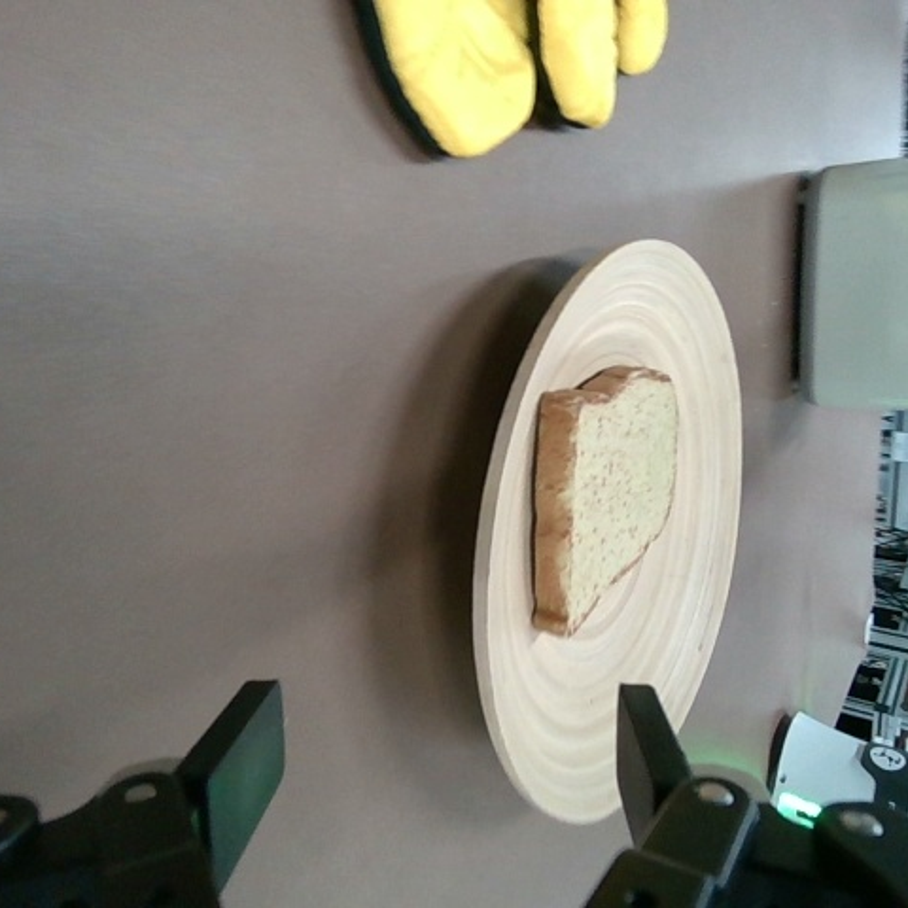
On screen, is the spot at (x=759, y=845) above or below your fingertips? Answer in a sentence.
In the 2D image, the spot at (x=759, y=845) is below the fingertips.
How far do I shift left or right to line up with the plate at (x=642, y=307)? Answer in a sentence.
That's 88 millimeters right.
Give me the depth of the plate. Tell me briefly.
Close to 389 millimeters.
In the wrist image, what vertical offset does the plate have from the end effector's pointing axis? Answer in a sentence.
You need 124 millimeters up.
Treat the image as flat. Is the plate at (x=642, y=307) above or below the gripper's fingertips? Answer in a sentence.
In the image, the plate at (x=642, y=307) is above the gripper's fingertips.
